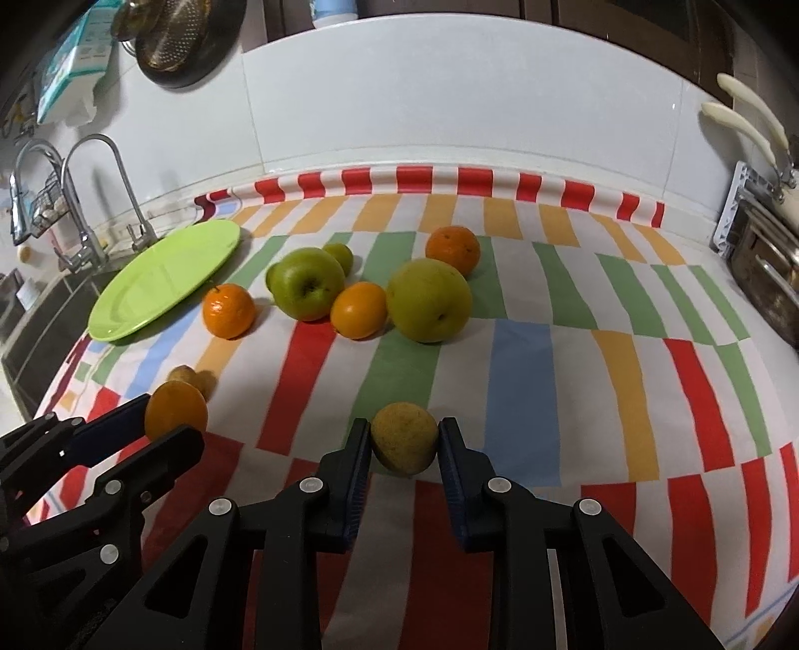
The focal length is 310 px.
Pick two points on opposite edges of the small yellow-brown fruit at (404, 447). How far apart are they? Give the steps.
Real size ≈ 2.9 cm
Endpoints: (404, 401), (404, 477)
Size in pixels = 477 − 401 = 76 px
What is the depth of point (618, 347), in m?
0.175
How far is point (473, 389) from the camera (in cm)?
16.3
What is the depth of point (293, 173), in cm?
35.8
